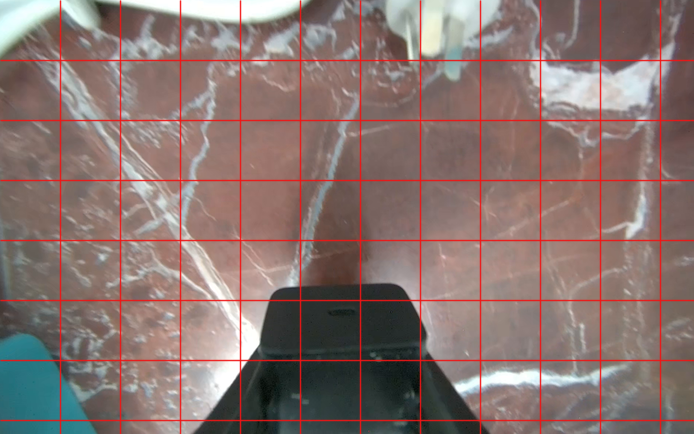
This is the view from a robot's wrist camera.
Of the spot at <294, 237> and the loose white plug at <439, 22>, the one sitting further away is the spot at <294, 237>.
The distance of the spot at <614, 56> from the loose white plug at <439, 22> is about 4.1 inches.
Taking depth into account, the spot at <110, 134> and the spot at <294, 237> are 3.7 inches apart.
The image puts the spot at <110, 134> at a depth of 4.2 inches.
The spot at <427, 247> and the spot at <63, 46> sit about 7.2 inches from each other.
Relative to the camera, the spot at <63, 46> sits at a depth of 3.9 inches.
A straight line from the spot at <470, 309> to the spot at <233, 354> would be 5.2 inches long.
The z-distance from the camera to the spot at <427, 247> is 5.1 inches.
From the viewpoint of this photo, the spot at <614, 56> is 4.6 inches away.
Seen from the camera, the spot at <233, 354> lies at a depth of 5.3 inches.
